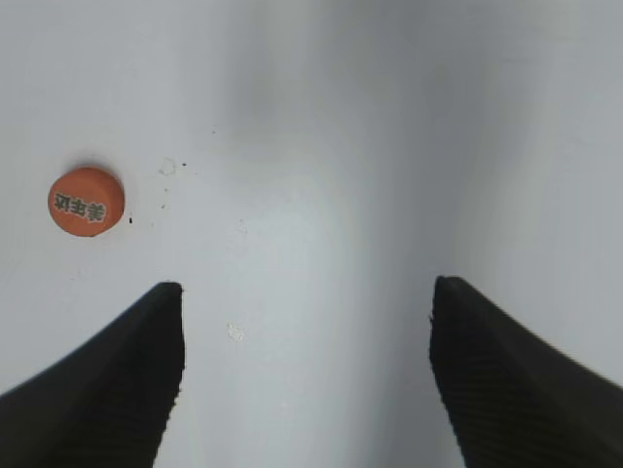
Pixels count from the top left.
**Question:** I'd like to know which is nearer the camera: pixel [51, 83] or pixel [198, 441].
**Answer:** Pixel [51, 83] is nearer.

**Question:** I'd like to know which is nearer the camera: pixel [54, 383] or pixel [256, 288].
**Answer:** Pixel [54, 383] is nearer.

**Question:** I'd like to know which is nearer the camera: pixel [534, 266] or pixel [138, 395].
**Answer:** Pixel [138, 395] is nearer.

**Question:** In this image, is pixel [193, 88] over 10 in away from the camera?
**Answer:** no

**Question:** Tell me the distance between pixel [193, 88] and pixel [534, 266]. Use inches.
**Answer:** I'd say 6.4 in.

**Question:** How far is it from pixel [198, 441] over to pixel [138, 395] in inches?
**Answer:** Looks like 6.6 in.

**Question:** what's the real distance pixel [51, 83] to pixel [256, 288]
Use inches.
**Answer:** Approximately 4.7 in.

